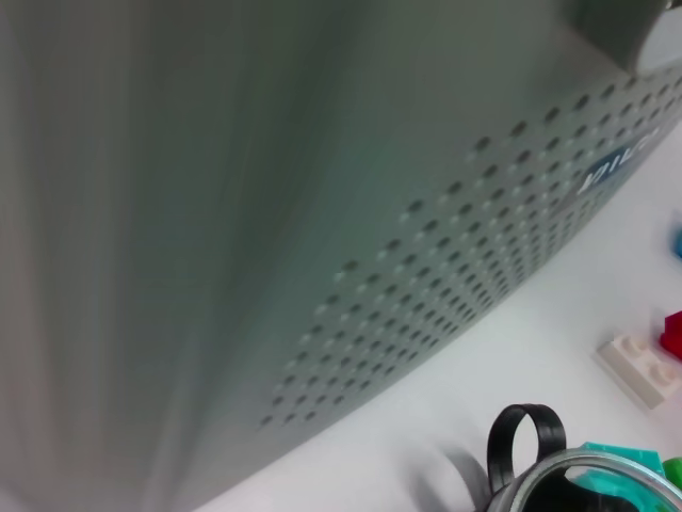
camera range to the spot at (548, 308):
28.9 centimetres
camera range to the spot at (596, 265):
31.8 centimetres
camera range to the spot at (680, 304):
31.8 centimetres
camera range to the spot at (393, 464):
22.1 centimetres
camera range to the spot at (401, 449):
22.6 centimetres
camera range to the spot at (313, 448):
21.6 centimetres
